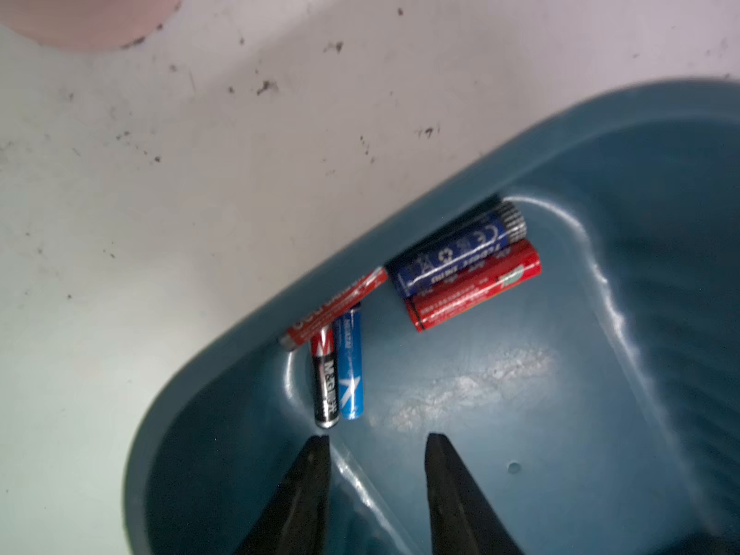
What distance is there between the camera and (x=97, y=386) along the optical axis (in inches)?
5.41

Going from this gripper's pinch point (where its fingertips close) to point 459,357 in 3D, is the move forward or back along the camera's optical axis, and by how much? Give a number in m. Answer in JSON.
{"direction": "forward", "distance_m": 0.031}

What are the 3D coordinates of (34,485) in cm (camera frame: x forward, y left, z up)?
(15.2, 15.6, -9.1)

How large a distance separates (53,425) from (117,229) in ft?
0.304

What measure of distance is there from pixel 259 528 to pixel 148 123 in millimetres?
122

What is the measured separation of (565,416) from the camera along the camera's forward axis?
132 millimetres

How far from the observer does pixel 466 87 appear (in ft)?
0.346

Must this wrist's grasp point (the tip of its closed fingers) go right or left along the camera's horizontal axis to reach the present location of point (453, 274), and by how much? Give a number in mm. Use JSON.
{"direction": "right", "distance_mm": 26}

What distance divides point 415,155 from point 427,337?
66 millimetres

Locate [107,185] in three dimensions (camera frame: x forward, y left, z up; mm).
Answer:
(117, 96, 32)

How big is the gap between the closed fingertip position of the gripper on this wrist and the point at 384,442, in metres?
0.046

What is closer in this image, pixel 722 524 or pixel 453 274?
pixel 453 274

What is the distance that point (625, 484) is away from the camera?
13.9cm

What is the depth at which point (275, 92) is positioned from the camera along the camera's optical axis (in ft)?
0.353

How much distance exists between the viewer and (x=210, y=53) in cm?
10.5

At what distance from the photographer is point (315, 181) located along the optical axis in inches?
4.51

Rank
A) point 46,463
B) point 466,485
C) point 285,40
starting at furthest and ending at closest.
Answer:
point 46,463
point 285,40
point 466,485

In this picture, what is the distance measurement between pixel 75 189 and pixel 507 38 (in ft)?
0.530

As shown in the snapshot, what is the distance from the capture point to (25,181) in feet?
0.385

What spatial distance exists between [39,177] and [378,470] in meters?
0.171

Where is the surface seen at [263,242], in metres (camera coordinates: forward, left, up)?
(0.121, 0.040, 0.013)

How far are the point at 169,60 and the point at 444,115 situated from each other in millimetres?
95

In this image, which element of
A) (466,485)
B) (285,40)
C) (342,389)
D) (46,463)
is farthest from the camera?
(46,463)

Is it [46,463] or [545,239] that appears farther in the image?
[46,463]

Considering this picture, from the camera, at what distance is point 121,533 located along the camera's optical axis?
0.517ft

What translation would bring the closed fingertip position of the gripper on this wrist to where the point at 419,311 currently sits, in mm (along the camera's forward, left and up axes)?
(13, -14, 38)

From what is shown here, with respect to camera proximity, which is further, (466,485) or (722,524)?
(722,524)
